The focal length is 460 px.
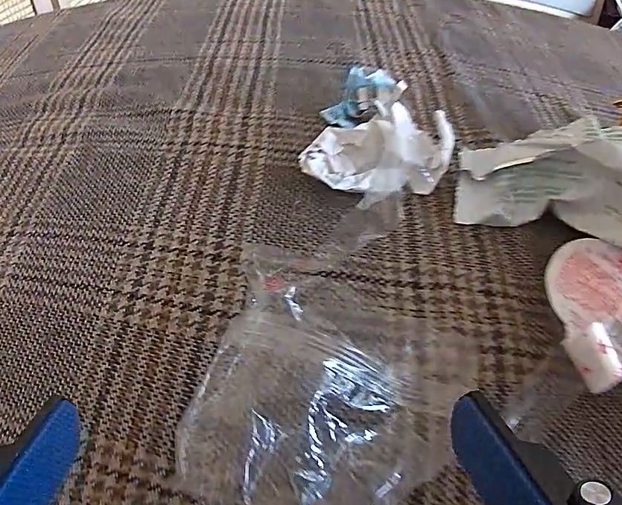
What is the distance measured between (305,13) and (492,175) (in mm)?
248

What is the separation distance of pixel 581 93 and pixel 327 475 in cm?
32.9

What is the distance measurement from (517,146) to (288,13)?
0.253m

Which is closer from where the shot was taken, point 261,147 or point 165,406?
point 165,406

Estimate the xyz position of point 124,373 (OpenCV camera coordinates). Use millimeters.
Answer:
(-73, 47, 165)

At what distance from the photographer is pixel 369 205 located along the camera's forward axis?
0.719ft

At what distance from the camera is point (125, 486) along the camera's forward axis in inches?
5.41

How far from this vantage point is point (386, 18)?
356 millimetres

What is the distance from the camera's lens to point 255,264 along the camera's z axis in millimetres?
197

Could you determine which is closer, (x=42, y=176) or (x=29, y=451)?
(x=29, y=451)

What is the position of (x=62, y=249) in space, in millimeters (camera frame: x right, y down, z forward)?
(-121, -2, 202)

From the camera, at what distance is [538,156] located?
0.598 ft

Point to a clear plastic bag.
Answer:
(305,407)

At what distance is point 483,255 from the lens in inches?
7.94

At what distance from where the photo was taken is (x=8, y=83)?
0.313 m

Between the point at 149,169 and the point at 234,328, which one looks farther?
the point at 149,169

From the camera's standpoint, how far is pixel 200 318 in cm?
18.1

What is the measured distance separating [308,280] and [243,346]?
4.0cm
